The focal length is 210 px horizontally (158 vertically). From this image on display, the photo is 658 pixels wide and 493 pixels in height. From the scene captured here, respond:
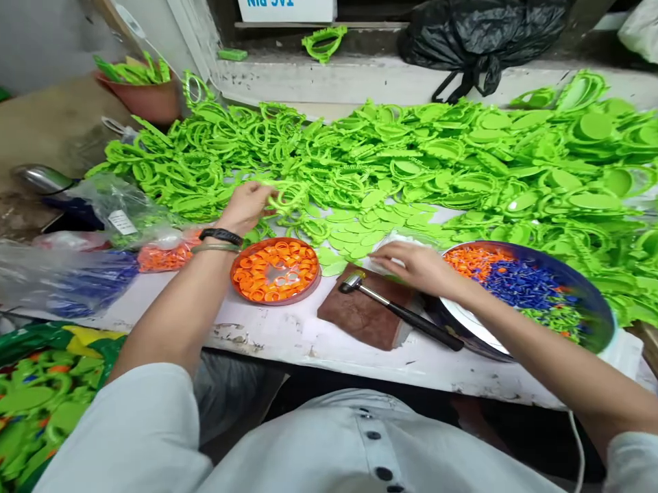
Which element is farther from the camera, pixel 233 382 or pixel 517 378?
pixel 233 382

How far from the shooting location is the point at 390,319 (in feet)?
1.180

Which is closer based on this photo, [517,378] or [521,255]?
[517,378]

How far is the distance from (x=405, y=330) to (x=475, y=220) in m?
0.365

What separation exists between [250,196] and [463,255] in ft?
1.440

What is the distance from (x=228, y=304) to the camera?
0.412 m

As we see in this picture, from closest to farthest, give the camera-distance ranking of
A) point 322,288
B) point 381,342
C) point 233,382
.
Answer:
point 381,342
point 322,288
point 233,382

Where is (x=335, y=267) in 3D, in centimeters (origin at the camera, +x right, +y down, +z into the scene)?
(1.2, 5.8, 44.4)

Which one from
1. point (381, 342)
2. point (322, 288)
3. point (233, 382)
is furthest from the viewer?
point (233, 382)

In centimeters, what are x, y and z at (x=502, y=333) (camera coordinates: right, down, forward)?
(20.5, 13.7, 26.0)

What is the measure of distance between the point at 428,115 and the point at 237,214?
1.835ft

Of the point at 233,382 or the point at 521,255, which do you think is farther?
the point at 233,382

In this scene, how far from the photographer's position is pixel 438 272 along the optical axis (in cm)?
26.9

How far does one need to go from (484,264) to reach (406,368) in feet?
1.006

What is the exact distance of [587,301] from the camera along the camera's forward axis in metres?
0.394

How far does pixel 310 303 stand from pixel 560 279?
49.7 centimetres

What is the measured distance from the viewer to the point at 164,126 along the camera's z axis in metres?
0.644

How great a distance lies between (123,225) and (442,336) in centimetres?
64.9

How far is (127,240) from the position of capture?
0.437m

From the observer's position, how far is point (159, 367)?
185 millimetres

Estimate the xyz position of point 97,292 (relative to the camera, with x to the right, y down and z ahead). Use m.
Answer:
(-0.431, 0.113, 0.384)

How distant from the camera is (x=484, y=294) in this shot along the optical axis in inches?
10.40

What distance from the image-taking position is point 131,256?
0.440m
